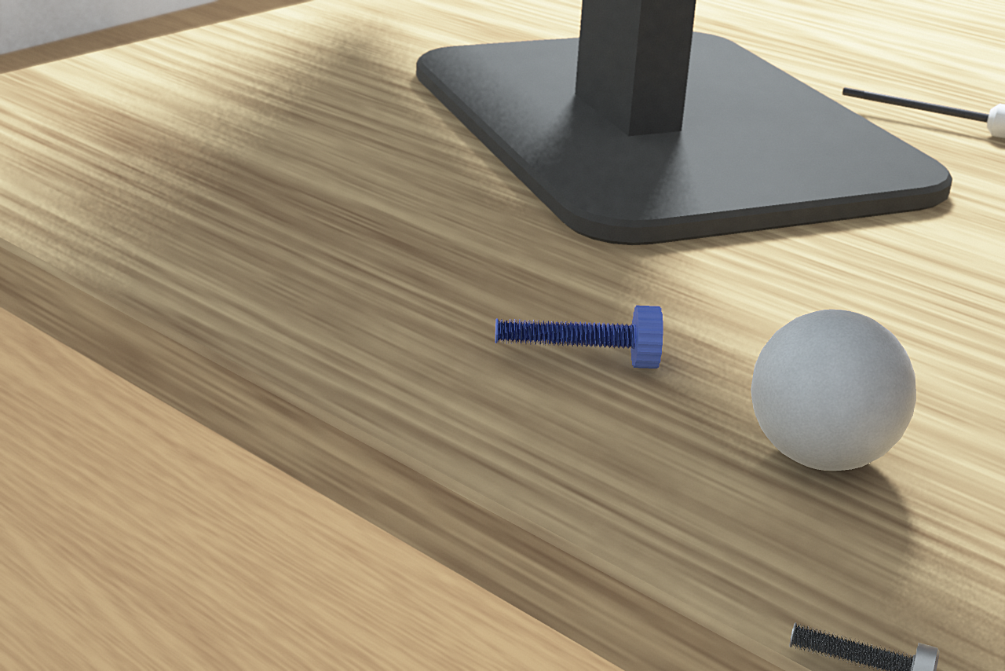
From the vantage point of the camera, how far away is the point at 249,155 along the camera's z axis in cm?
57.7

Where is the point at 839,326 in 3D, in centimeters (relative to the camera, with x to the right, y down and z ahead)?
(8.9, -0.2, 37.3)

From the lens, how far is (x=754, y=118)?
2.024ft

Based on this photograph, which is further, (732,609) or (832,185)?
(832,185)

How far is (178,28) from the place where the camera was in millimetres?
3198

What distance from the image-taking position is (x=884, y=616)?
0.337 metres

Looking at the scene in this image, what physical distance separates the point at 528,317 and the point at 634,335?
0.149 ft

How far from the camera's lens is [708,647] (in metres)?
0.335

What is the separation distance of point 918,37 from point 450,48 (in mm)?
272

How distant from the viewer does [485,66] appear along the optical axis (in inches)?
26.10

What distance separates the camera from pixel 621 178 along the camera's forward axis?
0.547 metres

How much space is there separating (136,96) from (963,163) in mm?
365

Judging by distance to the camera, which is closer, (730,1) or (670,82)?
(670,82)

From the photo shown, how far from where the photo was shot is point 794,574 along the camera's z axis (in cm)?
35.0

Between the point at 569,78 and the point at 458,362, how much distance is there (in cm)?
25.6

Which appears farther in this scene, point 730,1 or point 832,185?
point 730,1

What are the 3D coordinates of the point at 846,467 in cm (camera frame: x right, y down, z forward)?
(9.2, 3.5, 37.9)

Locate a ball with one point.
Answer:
[834, 390]
